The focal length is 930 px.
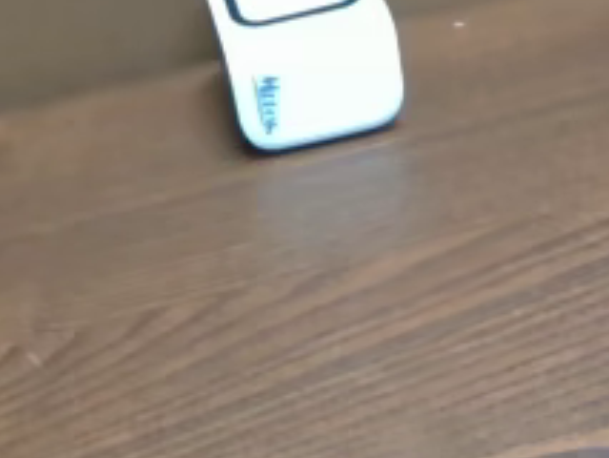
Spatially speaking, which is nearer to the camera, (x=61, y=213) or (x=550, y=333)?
(x=550, y=333)

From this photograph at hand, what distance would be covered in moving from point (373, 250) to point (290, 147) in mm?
104

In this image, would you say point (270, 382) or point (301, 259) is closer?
point (270, 382)

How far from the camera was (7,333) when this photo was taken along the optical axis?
0.40 m

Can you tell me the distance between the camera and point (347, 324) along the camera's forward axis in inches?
14.96

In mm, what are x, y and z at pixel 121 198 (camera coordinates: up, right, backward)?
(16, -97, -484)

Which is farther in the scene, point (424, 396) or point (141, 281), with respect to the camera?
point (141, 281)

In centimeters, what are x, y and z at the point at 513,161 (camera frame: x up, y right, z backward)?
(3.3, 9.8, -46.5)

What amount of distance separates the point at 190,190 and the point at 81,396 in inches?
5.95

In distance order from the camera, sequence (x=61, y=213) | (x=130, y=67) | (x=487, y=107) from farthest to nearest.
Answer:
(x=130, y=67) → (x=487, y=107) → (x=61, y=213)

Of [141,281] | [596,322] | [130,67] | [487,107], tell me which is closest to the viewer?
[596,322]

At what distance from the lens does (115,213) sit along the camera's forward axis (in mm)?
473

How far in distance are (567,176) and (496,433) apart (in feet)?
0.54

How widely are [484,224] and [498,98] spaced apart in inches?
4.74

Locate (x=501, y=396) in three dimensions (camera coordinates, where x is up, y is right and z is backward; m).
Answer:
(-0.058, 0.067, -0.340)

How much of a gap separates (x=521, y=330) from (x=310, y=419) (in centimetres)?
8.8

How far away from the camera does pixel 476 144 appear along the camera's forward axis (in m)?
0.48

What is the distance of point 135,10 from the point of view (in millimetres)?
602

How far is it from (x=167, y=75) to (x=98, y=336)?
0.26m

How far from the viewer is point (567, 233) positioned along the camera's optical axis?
0.41m

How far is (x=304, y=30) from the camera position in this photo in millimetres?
481

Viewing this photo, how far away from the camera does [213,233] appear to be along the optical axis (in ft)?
1.47

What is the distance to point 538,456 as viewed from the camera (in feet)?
1.04
